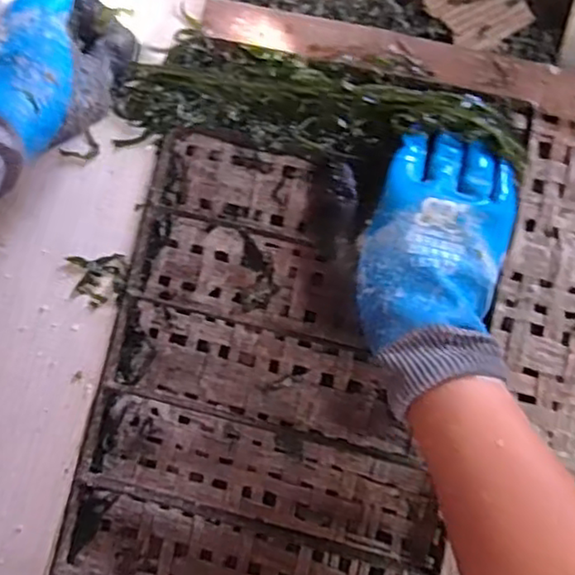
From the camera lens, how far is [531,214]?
0.438 meters

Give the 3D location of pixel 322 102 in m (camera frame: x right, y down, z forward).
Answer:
(0.022, -0.120, 0.420)

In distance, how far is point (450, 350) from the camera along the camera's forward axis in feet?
1.151

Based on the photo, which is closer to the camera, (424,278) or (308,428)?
(424,278)

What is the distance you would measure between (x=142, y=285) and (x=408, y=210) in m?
0.192

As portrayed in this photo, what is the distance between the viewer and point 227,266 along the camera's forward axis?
454 mm

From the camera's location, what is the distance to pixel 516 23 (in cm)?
49.7

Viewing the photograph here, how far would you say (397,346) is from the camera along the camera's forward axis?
0.353 metres

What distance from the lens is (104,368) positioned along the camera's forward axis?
424 mm

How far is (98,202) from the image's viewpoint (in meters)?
0.428

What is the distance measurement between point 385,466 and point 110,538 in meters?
0.190

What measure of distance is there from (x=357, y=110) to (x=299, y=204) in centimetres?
7.3

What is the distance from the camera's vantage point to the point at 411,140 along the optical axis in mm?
402

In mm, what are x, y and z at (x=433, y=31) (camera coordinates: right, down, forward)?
(109, -193, 492)

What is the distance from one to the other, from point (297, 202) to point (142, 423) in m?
0.184

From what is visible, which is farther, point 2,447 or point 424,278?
point 2,447

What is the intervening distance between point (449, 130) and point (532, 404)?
179 mm

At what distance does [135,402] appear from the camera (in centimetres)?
45.4

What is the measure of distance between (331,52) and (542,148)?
15.7 centimetres

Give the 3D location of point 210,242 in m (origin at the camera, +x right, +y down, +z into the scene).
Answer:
(-0.054, -0.032, 0.453)

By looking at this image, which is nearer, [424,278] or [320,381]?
[424,278]
